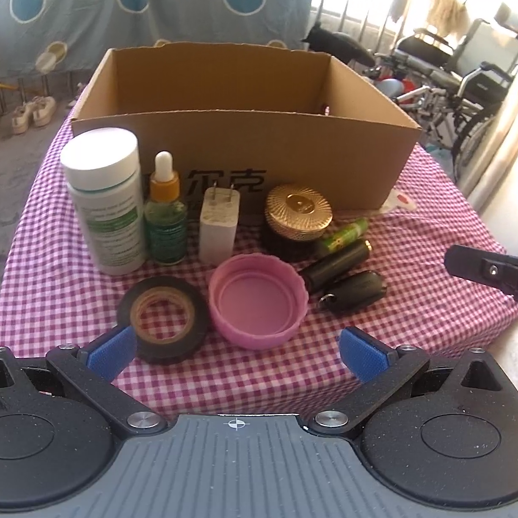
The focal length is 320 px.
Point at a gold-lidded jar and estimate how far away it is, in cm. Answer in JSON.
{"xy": [299, 213], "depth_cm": 24.7}
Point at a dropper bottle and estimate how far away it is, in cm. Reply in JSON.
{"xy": [165, 213], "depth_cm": 21.5}
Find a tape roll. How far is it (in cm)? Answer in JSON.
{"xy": [174, 349], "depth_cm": 19.6}
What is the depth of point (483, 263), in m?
0.133
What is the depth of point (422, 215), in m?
0.343
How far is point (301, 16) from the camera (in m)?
1.278
